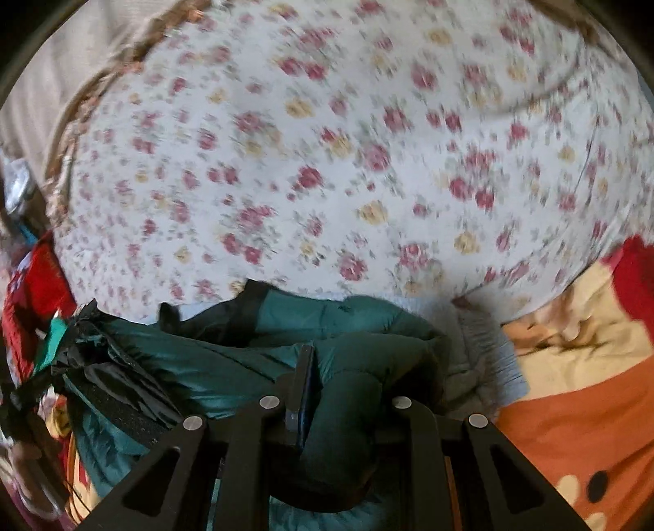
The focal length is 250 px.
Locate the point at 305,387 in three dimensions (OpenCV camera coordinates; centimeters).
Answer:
(-0.9, 3.5, 8.6)

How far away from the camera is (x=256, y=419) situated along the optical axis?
0.07 metres

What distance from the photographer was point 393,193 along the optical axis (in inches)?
9.37

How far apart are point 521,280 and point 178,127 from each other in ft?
1.51

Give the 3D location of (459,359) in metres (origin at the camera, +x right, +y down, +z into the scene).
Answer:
(0.113, 0.061, 0.192)

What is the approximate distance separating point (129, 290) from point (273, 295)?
0.34 m

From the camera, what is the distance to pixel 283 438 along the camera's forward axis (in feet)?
0.23

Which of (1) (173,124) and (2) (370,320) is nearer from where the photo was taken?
(2) (370,320)

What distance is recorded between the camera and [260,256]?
0.926ft

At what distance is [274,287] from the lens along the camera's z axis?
0.28 meters

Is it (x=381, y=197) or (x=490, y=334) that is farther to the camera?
(x=381, y=197)

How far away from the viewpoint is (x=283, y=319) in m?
0.23

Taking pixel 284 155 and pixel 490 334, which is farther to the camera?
pixel 284 155

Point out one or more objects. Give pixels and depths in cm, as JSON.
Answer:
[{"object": "jacket", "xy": [254, 360], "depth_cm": 17.8}]

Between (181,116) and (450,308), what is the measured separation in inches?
15.53

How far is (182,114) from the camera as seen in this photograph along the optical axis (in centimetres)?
22.9

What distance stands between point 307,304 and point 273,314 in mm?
36

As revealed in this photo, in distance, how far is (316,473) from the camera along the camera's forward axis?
0.199 ft
